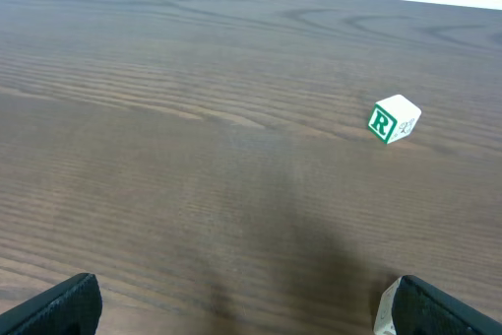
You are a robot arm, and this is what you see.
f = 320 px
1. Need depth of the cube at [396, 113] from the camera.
28.4 cm
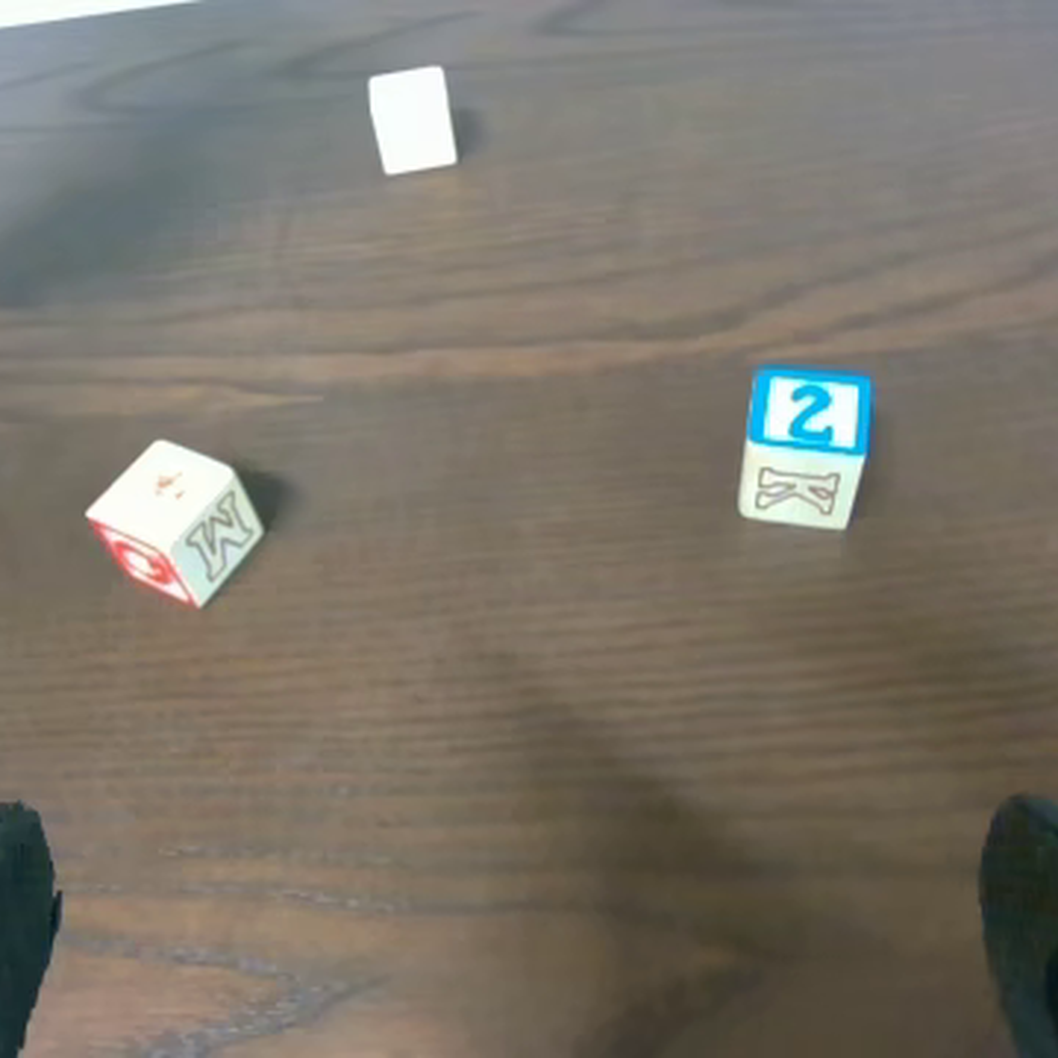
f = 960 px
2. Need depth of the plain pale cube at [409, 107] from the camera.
38.6 cm
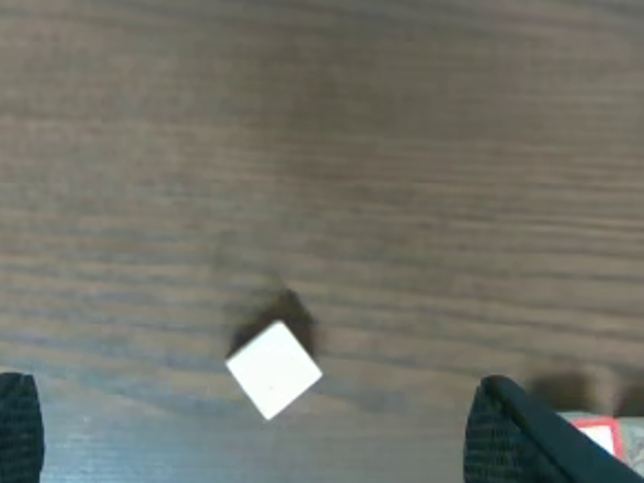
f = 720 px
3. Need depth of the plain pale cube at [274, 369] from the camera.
30.8 cm
